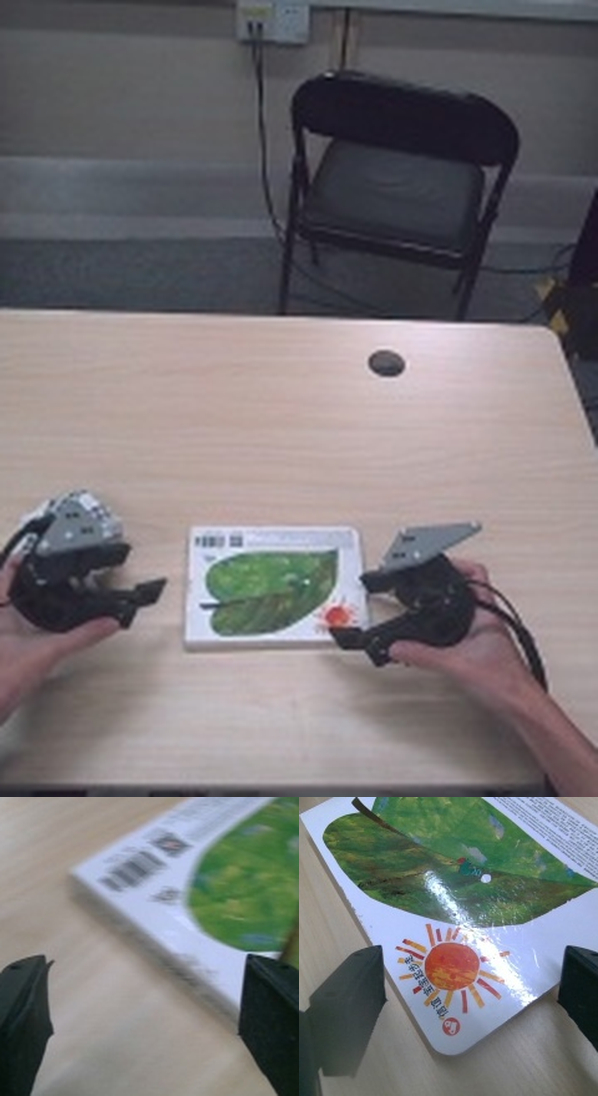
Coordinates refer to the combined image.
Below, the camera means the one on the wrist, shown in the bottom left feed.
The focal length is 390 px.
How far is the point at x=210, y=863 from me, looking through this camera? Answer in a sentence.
The camera is separated from the point at x=210, y=863 by 18.7 centimetres.

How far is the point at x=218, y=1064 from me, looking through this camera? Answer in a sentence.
The camera is separated from the point at x=218, y=1064 by 14.8 centimetres.

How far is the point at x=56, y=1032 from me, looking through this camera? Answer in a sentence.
The camera is separated from the point at x=56, y=1032 by 14.2 centimetres.

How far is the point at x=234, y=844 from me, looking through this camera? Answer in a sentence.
The camera is separated from the point at x=234, y=844 by 20.0 centimetres.

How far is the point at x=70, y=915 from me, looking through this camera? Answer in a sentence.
The camera is separated from the point at x=70, y=915 by 17.4 centimetres.

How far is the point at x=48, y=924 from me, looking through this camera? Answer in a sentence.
The camera is separated from the point at x=48, y=924 by 16.9 centimetres.

